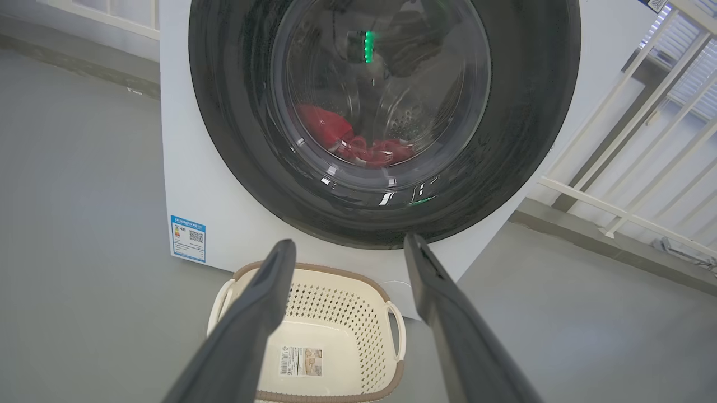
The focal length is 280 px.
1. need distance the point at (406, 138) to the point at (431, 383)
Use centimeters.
46.0 cm.
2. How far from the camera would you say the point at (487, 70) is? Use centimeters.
33.4 cm.
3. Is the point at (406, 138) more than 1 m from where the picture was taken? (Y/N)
N.
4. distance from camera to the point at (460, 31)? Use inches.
12.6 in.
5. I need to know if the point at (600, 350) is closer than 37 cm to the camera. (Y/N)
N.
